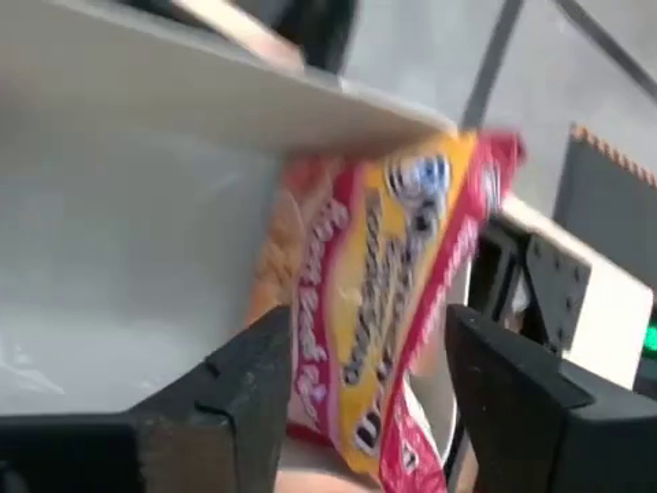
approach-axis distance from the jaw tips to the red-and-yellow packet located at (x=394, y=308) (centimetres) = 3.6
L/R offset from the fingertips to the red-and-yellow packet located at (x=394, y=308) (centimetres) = 0.9 right
